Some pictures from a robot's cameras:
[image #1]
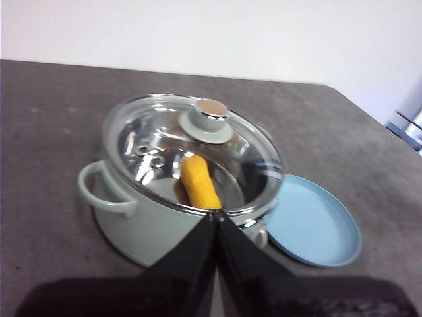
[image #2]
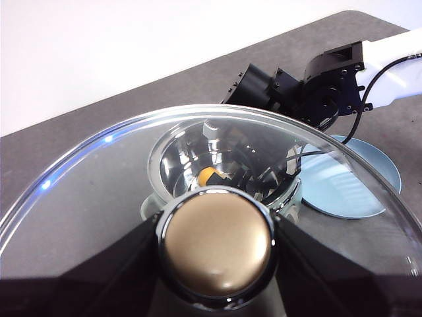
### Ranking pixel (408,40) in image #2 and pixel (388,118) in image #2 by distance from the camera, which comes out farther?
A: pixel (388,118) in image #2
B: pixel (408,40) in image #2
A

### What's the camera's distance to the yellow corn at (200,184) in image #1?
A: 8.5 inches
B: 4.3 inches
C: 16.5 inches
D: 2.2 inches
C

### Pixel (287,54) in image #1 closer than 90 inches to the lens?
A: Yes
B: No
A

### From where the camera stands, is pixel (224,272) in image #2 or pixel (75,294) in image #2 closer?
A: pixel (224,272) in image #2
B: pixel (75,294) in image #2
B

